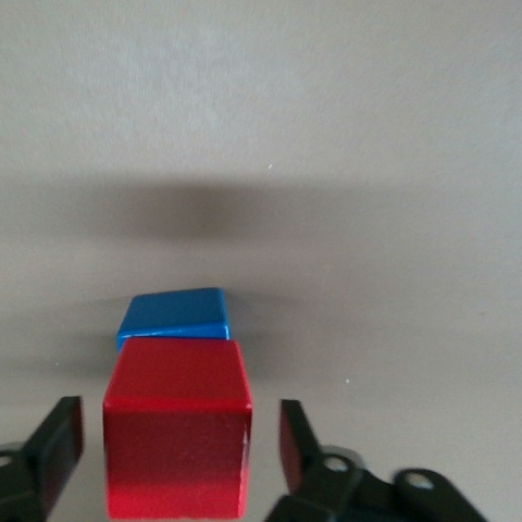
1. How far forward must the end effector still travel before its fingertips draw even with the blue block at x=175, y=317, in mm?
35
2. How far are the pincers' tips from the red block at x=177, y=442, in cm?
2.6
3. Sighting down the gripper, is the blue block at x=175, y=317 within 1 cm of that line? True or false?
false
